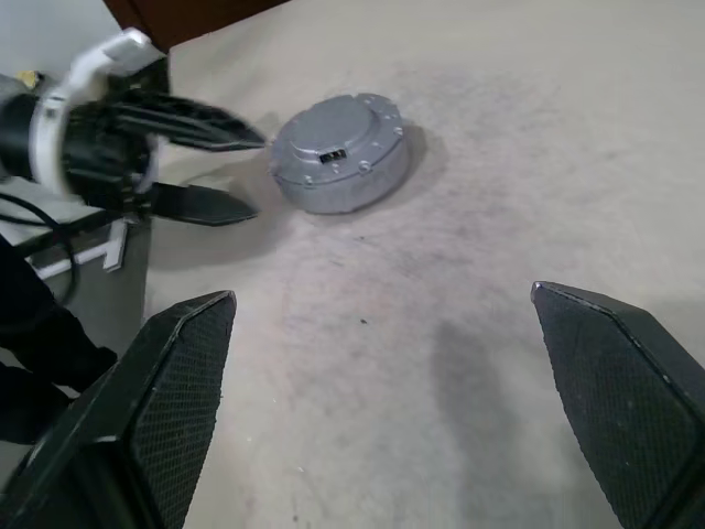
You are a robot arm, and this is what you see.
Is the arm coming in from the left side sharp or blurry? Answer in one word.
Blurry
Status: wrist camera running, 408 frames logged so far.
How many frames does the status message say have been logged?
408 frames
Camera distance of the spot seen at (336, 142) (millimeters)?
258
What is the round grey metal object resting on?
It is resting on a pale, smudged tabletop.
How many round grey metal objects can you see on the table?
There is one round grey metal object on the table.
